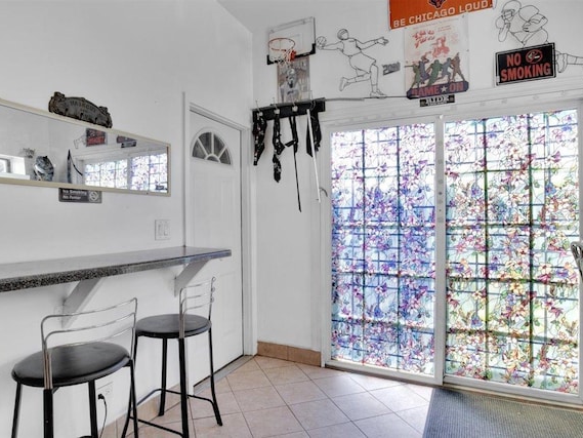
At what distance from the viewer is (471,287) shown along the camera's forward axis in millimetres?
2580

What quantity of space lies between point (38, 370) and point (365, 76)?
2.66 meters

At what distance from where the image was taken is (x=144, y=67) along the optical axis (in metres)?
2.03

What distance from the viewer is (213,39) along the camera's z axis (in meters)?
2.64

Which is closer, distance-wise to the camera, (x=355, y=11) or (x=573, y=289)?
(x=573, y=289)

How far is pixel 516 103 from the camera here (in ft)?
7.96

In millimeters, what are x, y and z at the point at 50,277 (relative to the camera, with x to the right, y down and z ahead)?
(-782, 190, 1150)

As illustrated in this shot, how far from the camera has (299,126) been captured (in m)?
2.98

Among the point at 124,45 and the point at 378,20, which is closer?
the point at 124,45

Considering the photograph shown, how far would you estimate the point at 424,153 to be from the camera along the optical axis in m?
2.67

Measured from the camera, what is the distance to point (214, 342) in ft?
8.99

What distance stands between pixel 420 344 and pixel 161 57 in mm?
2615

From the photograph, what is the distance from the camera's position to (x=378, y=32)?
275 centimetres

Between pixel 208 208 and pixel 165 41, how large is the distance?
44.4 inches

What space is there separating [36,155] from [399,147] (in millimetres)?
2270

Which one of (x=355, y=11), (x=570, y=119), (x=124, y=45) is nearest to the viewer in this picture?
(x=124, y=45)

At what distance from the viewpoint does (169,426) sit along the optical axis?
79.8 inches

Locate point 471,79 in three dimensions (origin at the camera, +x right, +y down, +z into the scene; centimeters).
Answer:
(122, -95, 252)

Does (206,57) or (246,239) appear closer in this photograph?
(206,57)

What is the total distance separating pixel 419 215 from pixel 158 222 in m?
1.81

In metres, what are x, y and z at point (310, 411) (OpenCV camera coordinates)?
(0.12, 1.19, 2.25)

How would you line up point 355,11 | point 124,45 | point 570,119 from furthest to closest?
1. point 355,11
2. point 570,119
3. point 124,45

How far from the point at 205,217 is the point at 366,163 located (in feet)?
4.24
